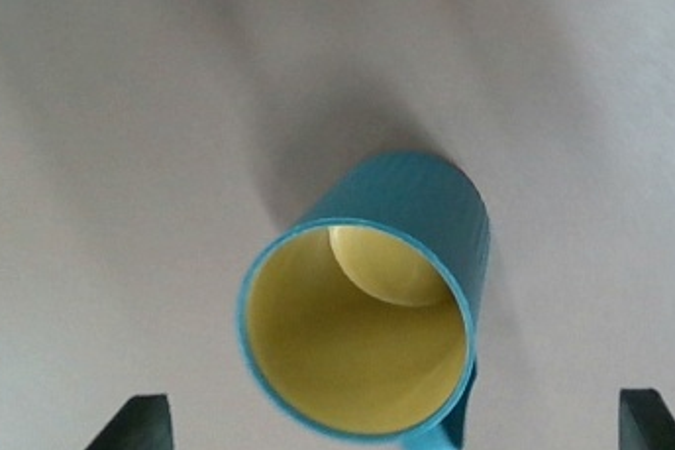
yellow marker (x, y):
not found
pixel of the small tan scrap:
not in the image
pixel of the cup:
(x=367, y=313)
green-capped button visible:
no
